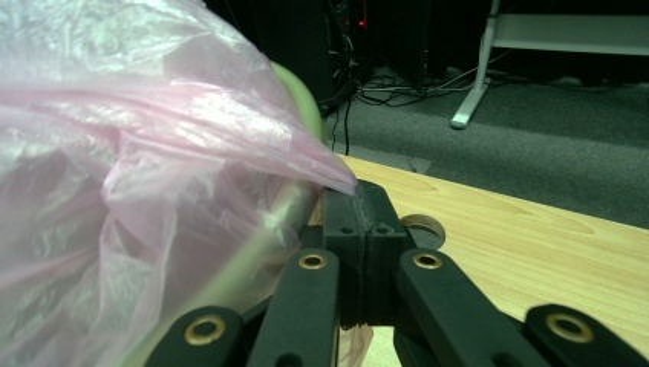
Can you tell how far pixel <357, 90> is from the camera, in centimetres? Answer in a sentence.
Measured from the camera, pixel <357, 90> is 183.8 cm away.

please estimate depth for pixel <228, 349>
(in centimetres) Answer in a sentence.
The distance from the camera to pixel <228, 349> is 5.2 cm.

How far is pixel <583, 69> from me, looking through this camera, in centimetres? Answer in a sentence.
Pixel <583, 69> has a depth from the camera of 163.0 cm.

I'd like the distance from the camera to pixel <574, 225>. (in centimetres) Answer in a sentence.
In this image, the depth of pixel <574, 225> is roughly 30.7 cm.

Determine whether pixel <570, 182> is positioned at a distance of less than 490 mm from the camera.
no

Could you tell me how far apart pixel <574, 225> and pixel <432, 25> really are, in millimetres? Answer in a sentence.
The distance separating pixel <574, 225> and pixel <432, 25> is roughly 1523 mm.

